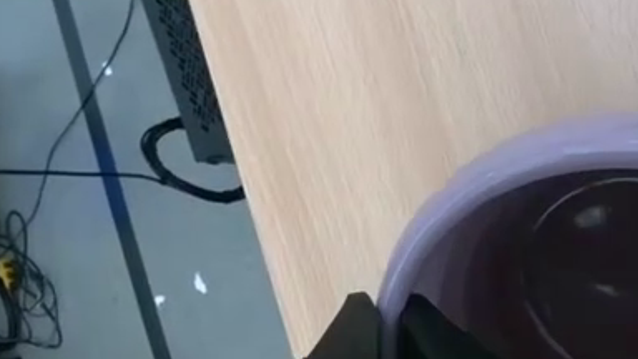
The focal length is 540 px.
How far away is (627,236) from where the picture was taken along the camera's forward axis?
0.12 meters

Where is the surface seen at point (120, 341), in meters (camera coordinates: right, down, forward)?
(-0.640, 0.523, 1.711)

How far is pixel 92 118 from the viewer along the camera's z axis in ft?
5.68

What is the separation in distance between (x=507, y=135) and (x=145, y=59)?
1579mm

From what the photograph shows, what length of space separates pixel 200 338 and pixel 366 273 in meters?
1.46

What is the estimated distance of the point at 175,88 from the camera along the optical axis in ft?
2.62

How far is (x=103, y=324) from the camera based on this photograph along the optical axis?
174.1 cm

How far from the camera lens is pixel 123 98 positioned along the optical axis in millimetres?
1662

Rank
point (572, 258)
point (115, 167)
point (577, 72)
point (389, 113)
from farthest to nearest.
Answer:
point (115, 167) > point (389, 113) > point (577, 72) > point (572, 258)

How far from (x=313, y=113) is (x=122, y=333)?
1698 mm

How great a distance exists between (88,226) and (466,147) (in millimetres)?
1770

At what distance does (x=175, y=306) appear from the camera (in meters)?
1.59

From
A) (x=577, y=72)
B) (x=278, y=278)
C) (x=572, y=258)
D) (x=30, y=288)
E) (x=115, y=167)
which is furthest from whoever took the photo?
(x=30, y=288)

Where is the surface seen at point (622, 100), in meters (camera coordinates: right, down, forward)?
(0.092, -0.024, 0.162)

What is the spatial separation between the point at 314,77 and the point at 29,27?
6.429 feet

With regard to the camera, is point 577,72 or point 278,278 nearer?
point 577,72

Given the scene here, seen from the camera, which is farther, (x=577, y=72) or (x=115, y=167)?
(x=115, y=167)

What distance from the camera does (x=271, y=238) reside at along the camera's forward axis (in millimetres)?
223

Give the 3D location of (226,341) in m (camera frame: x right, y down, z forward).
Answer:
(-0.261, 0.461, 1.500)

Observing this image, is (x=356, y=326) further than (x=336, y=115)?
No

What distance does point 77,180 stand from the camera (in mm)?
1775

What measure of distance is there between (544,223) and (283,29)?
5.30 inches

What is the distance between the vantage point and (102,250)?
1731 millimetres
